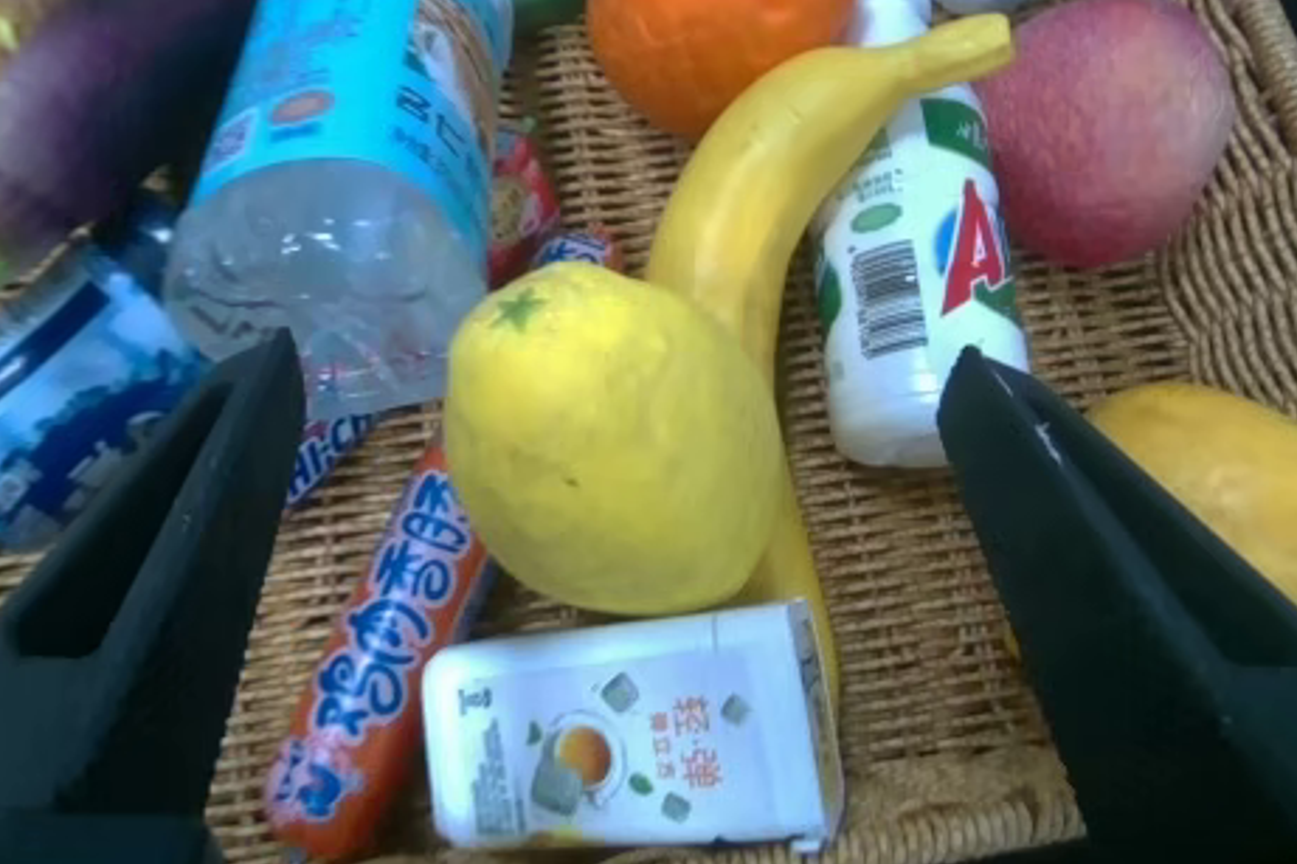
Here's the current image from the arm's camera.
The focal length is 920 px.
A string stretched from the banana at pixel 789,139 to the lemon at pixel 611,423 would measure 0.11 meters.
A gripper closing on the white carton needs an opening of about 0.04 meters.
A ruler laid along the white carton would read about 0.08 meters.
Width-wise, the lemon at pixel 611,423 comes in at 0.07 meters.
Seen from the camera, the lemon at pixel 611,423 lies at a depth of 0.16 meters.
